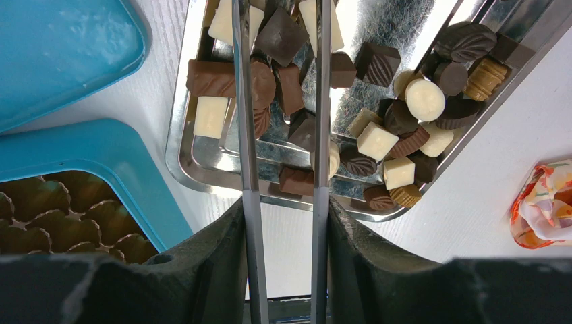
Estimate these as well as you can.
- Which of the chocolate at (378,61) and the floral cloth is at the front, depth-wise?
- The chocolate
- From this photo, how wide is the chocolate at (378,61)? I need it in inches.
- 1.2 inches
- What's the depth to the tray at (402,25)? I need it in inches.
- 8.2 inches
